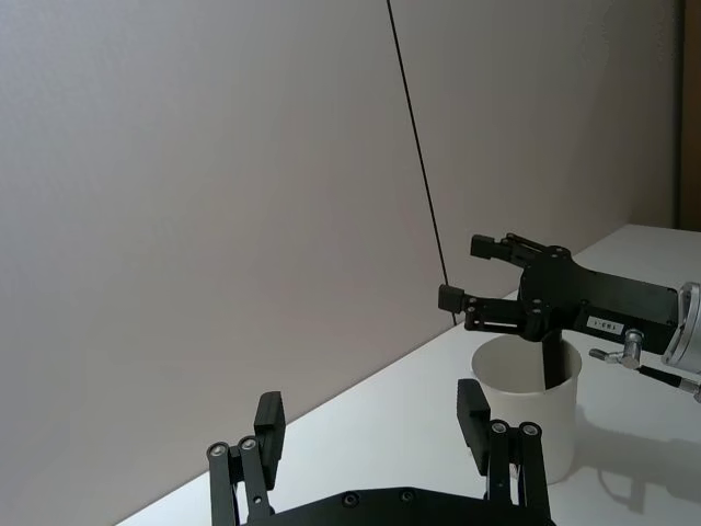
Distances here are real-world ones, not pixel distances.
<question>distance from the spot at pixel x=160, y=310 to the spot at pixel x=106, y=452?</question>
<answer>15.4 cm</answer>
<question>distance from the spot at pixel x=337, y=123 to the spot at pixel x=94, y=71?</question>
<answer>23.9 cm</answer>
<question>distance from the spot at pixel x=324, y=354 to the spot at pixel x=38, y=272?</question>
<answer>31.0 cm</answer>
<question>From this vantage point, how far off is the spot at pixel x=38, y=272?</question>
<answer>38.0 cm</answer>
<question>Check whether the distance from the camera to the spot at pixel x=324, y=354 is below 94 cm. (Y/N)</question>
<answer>Y</answer>
